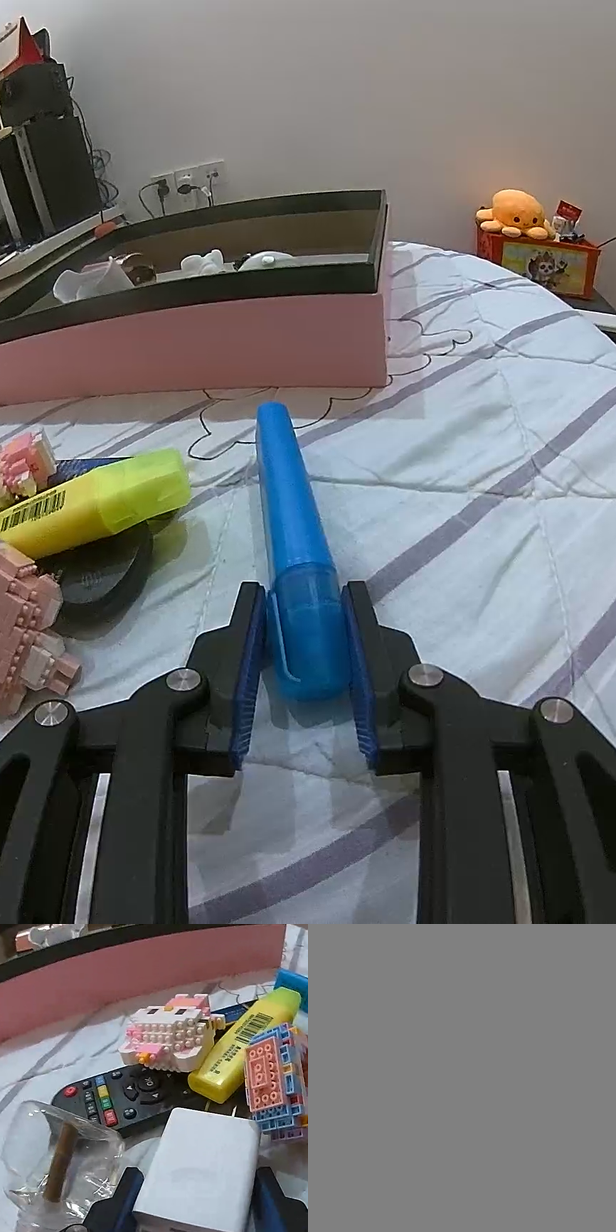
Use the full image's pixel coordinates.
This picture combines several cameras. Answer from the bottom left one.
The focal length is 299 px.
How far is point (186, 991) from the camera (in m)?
0.230
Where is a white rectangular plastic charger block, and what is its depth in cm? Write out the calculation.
Location: (202, 1176)
Edges: (148, 1168), (252, 1187)
Apparent size = √((252 - 148)² + (1187 - 1168)²) = 106 px
Physical size ≈ 3.7 cm
Distance = focal length × physical size / apparent size = 299 × 3.7 / 106 = 10.4 cm
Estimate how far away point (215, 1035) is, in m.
0.152
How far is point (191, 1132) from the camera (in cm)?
11.3
